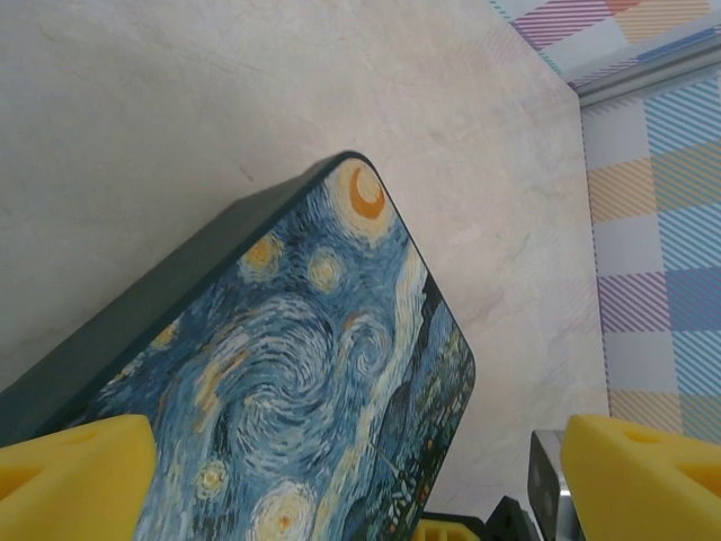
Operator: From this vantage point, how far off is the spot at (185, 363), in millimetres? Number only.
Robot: 111
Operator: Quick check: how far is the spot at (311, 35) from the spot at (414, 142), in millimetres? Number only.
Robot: 108
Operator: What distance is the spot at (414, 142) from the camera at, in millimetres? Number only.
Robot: 332
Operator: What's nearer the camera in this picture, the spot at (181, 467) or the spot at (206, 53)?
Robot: spot at (181, 467)
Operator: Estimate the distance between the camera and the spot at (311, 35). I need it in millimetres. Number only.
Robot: 264
